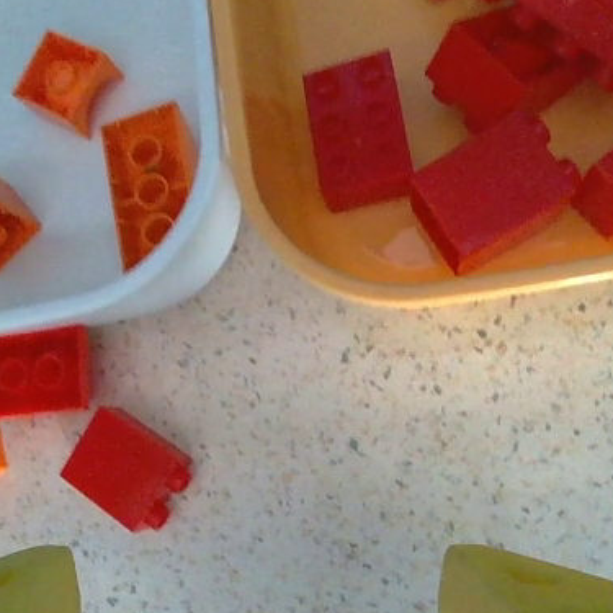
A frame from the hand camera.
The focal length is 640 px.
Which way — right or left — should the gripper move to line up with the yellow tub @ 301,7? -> right
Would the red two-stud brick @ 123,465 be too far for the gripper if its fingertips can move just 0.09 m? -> yes
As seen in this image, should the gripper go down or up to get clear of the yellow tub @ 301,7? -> down
